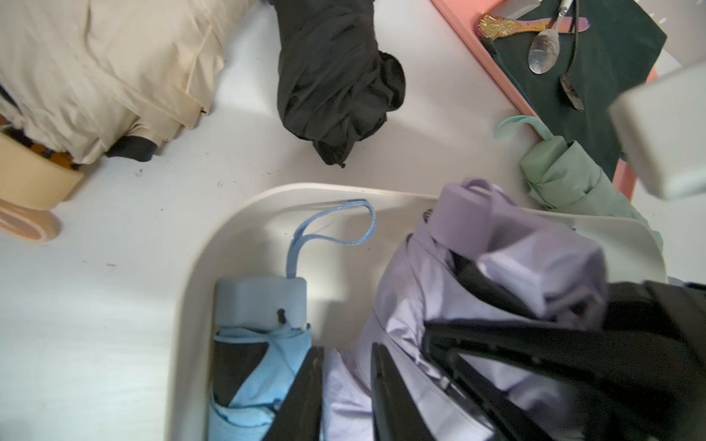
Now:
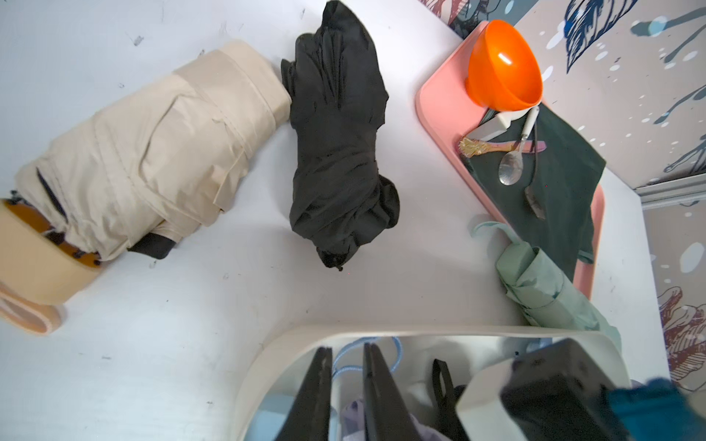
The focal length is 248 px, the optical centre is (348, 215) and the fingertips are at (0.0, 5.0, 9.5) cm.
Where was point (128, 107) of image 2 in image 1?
out of view
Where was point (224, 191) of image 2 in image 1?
[197, 80]
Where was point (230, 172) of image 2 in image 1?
[199, 55]
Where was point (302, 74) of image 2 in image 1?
out of view
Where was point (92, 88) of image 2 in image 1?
out of view
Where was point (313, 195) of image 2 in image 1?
[297, 70]
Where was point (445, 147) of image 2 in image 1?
[463, 30]
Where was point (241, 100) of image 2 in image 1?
out of view
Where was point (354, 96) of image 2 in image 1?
out of view
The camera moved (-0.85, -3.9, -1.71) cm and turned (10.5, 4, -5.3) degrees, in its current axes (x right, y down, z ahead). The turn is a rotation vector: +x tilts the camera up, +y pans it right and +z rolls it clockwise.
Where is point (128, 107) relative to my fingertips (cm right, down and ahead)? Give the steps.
Match in image 1: out of view, so can't triangulate
Depth ≈ 13.6 cm
Right of the camera ≈ -12.1 cm
Down from the camera ≈ -5.5 cm
Offset = (right, down, depth) - fingertips = (-12.1, -5.5, 13.6) - (0.0, 5.0, 9.5) = (-12.1, -10.5, 4.1) cm
Between the fingers? no
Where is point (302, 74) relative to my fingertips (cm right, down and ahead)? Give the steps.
Match in image 1: out of view, so can't triangulate
Depth ≈ 19.0 cm
Right of the camera ≈ -3.5 cm
Down from the camera ≈ -10.1 cm
Offset = (right, down, depth) - fingertips = (-3.5, -10.1, 19.0) - (0.0, 5.0, 9.5) = (-3.5, -15.1, 9.5) cm
Between the fingers? no
